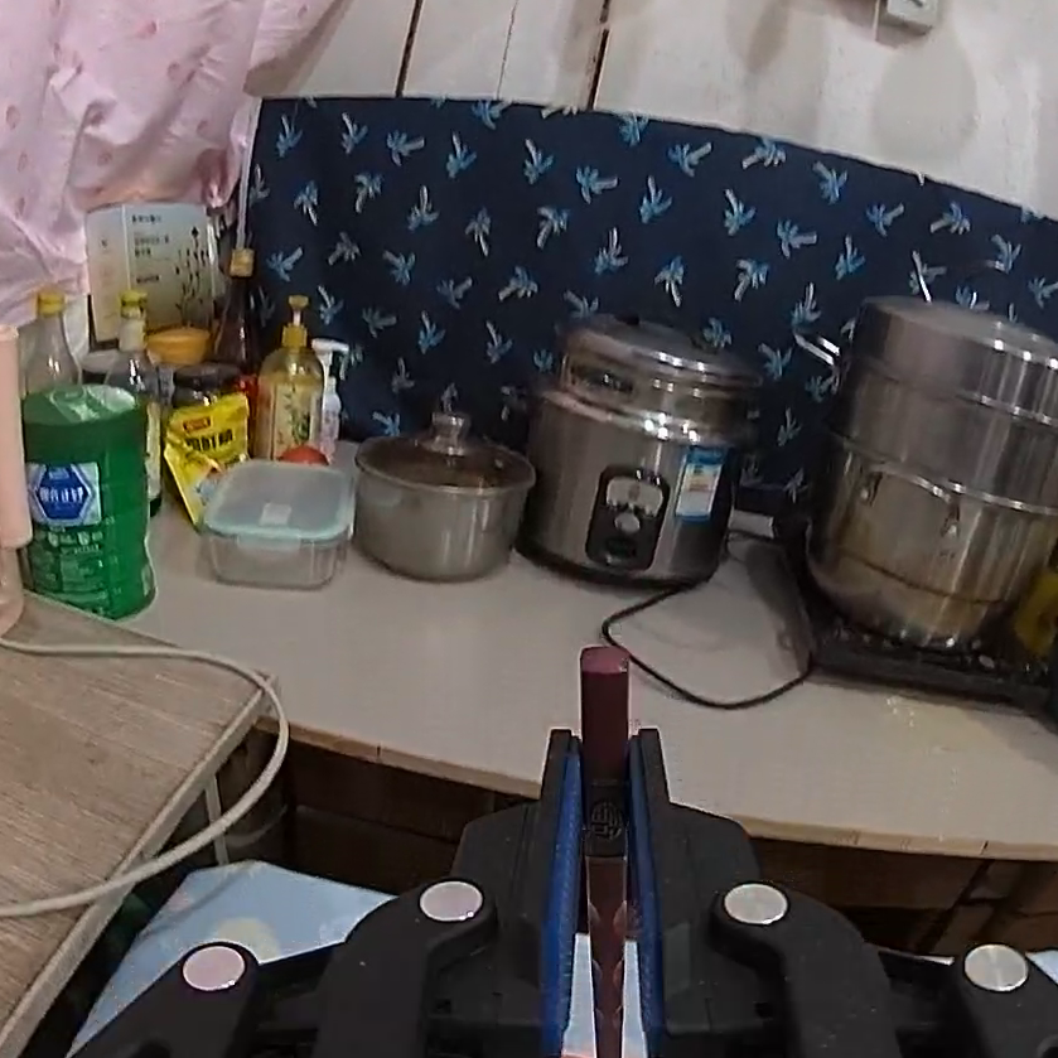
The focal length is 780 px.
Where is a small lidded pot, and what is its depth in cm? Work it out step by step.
Position in the image: (441, 501)
Opposite edges: (357, 472), (519, 523)
Size in the image = √((519 − 357)² + (523 − 472)²) = 170 px
True size ≈ 17.4 cm
Distance from the camera = focal length × true size ÷ size in the image = 780 × 17.4 ÷ 170 = 79.8 cm
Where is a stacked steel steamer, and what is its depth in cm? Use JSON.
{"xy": [956, 476], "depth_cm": 65.1}
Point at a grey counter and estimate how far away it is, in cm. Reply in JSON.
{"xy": [502, 690], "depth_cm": 62.4}
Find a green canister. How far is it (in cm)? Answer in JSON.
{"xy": [88, 507], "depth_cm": 52.0}
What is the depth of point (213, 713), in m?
0.47
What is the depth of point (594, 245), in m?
0.95
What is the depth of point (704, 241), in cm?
93.5
